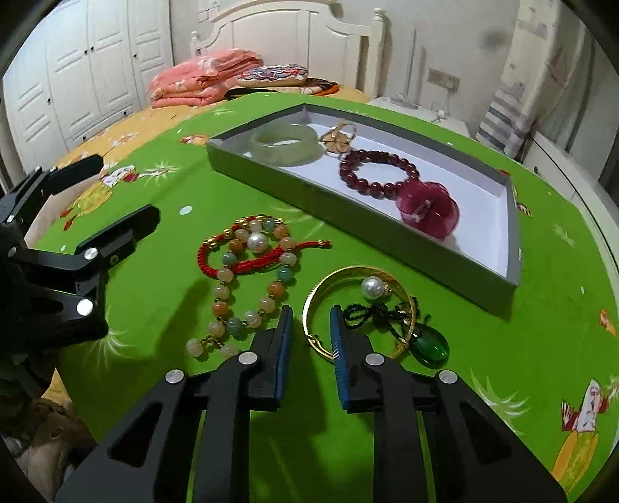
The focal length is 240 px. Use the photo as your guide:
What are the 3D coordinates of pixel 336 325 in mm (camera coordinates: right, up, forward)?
(11, -31, 101)

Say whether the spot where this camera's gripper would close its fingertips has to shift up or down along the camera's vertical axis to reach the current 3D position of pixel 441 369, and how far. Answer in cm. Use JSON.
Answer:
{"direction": "down", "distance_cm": 2.7}

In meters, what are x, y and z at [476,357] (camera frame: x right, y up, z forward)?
(0.100, -0.062, 0.110)

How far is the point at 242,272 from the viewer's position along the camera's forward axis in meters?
0.149

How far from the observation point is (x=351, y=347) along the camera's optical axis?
0.087 m

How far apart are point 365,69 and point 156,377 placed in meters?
1.498

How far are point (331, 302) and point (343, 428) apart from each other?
0.236 ft

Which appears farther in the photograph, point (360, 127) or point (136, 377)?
point (360, 127)

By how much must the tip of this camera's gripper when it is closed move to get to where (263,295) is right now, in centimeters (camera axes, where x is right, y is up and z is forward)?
(-3.0, 1.3, 1.1)

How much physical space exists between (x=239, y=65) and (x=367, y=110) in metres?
1.276

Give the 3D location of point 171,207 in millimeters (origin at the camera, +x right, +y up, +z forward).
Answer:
(-131, 45, 194)

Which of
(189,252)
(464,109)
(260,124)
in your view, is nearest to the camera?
(189,252)

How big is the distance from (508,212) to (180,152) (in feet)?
1.288

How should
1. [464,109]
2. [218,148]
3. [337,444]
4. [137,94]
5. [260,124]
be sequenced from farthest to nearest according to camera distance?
[137,94]
[464,109]
[260,124]
[218,148]
[337,444]

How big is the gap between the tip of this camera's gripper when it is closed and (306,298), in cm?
1.5

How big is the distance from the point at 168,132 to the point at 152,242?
0.979 ft

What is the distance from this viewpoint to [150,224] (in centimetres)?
11.1

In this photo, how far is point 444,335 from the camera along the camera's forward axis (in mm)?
121

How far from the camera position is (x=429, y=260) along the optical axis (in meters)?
0.137

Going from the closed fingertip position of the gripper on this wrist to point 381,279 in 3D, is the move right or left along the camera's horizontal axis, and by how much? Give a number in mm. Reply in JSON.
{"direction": "right", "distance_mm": 42}

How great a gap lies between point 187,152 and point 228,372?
0.296 metres

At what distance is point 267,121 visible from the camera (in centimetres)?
26.0

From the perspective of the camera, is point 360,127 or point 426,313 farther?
point 360,127

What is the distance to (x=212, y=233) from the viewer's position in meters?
0.172

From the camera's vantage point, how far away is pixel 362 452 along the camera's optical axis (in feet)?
0.275

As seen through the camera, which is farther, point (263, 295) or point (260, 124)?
point (260, 124)

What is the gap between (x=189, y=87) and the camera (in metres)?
0.993
